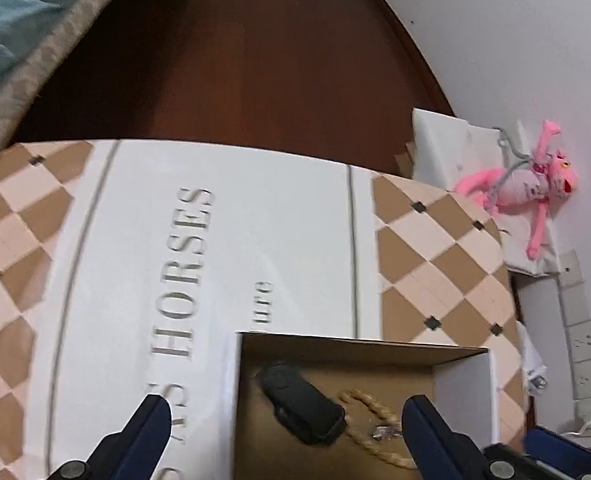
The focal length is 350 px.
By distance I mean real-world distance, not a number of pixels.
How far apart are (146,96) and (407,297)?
3.203ft

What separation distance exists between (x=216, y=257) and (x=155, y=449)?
190mm

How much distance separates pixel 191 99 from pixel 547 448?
109.1cm

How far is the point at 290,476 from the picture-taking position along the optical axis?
0.200 meters

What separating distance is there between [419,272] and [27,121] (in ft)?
3.735

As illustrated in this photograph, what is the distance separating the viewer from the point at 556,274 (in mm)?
686

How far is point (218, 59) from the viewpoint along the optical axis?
1.084 m

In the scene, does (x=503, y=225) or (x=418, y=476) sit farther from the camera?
(x=503, y=225)

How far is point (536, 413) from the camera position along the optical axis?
0.659 m

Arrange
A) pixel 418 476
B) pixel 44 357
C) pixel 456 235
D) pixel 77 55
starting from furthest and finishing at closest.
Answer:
1. pixel 77 55
2. pixel 456 235
3. pixel 418 476
4. pixel 44 357

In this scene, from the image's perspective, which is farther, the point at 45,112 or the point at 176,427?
the point at 45,112

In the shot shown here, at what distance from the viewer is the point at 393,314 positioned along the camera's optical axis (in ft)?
0.914

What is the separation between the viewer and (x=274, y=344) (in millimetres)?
191

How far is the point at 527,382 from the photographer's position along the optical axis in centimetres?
59.4

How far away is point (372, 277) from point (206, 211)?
149 mm

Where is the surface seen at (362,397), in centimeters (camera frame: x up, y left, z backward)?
(-11.3, -5.0, -23.2)

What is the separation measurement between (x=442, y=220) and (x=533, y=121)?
0.725m

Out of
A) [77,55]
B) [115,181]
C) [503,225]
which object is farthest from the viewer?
[77,55]

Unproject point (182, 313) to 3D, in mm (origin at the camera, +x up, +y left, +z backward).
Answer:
(-51, 81, -238)

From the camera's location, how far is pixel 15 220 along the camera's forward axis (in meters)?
0.235

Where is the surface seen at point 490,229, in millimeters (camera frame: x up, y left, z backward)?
(21, -226, -361)

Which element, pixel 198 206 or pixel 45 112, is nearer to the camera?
pixel 198 206

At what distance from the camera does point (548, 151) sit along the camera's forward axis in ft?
2.165
